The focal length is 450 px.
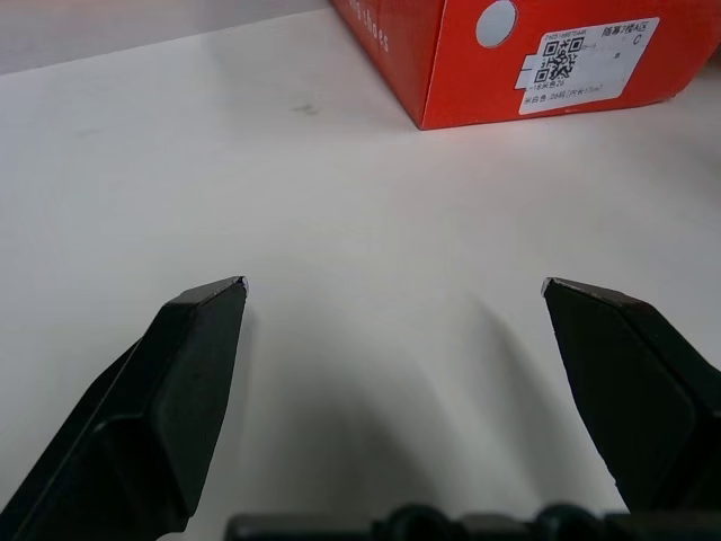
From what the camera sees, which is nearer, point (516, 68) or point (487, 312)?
point (487, 312)

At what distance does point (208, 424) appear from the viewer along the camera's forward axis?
0.08 metres

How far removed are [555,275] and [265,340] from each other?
9.0cm

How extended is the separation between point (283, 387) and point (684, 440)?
0.08 metres

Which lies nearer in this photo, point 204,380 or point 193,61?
point 204,380

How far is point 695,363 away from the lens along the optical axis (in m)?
0.06

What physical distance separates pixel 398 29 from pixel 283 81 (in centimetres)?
6.2

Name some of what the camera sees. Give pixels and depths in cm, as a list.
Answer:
- white label (578,64): 18.4 cm

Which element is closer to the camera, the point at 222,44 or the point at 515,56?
the point at 515,56

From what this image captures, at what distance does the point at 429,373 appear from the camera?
4.63 inches

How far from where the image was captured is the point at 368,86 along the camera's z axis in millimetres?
220

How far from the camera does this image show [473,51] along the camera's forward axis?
17.2 centimetres

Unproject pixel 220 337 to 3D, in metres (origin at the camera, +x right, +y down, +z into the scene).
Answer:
(-0.027, 0.012, 0.084)

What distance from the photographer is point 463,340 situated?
0.406 ft

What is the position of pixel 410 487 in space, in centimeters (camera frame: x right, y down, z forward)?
(1.1, 4.8, 9.9)

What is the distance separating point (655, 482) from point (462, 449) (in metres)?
0.04

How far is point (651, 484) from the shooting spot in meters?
0.07

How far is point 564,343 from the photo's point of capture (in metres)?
0.09
